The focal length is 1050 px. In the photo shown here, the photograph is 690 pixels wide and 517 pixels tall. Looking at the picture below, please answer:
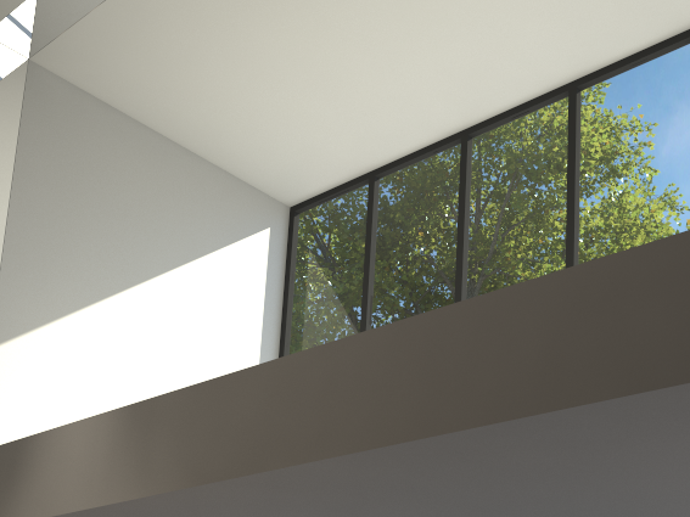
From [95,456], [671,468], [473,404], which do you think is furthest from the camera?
[95,456]

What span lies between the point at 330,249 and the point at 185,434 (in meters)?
3.68

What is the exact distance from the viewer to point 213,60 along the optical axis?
728cm

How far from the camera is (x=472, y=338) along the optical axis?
3.81 metres

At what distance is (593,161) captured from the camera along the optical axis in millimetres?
6831

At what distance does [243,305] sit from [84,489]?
306 centimetres

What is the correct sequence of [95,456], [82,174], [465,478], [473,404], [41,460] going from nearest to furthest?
[473,404]
[465,478]
[95,456]
[41,460]
[82,174]

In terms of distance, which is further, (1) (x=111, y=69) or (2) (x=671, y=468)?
(1) (x=111, y=69)

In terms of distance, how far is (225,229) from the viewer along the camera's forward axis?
8.27 meters

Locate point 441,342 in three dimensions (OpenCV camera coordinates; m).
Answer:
(0.35, 0.30, 3.91)

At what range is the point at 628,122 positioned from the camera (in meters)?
6.75

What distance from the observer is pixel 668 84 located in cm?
665

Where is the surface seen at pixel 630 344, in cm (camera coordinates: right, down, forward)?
(90, 26, 333)

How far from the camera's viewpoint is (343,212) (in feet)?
27.5

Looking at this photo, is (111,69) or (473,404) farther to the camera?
(111,69)

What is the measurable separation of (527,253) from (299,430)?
3.05 m

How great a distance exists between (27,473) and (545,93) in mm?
4082

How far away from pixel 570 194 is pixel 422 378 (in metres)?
3.23

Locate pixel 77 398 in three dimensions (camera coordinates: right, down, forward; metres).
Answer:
(-1.73, 0.89, 6.87)

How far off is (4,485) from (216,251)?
2778mm

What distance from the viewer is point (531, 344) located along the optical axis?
3610mm

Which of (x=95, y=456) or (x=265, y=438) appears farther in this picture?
(x=95, y=456)

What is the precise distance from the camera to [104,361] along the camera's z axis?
7103 millimetres
